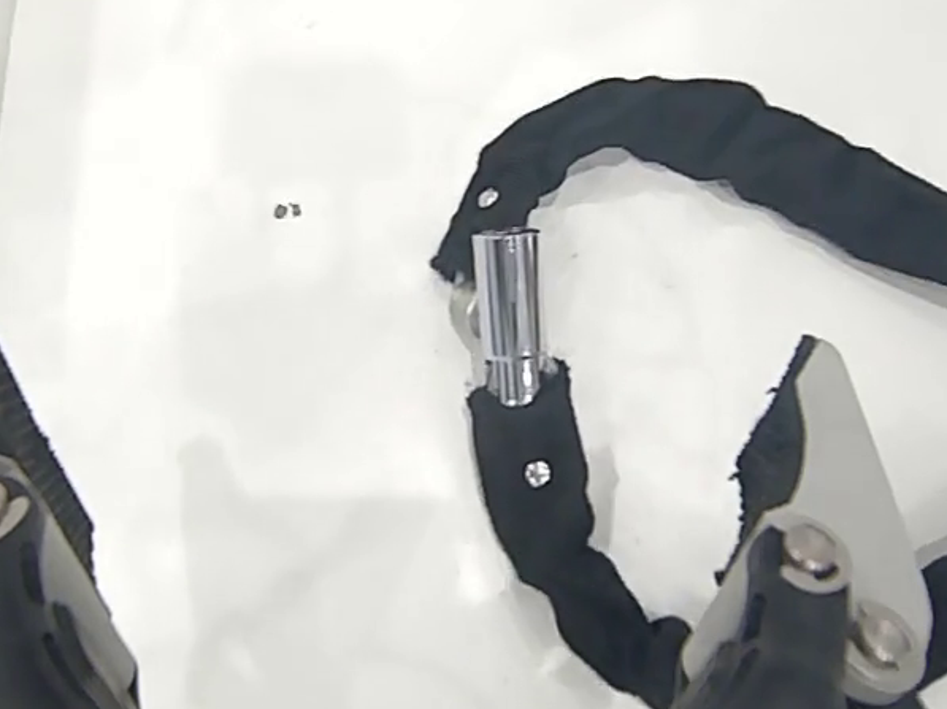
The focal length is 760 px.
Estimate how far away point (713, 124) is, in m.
0.234
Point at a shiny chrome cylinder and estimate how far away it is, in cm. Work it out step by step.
Location: (503, 257)
Opposite edges: (502, 230), (517, 405)
Apparent size = sqrt((517 - 502)^2 + (405 - 230)^2) = 176 px
Actual size ≈ 4.8 cm
Distance = focal length * actual size / apparent size = 760 * 4.8 / 176 = 20.7 cm
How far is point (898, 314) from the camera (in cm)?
23.5
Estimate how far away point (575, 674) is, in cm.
20.8
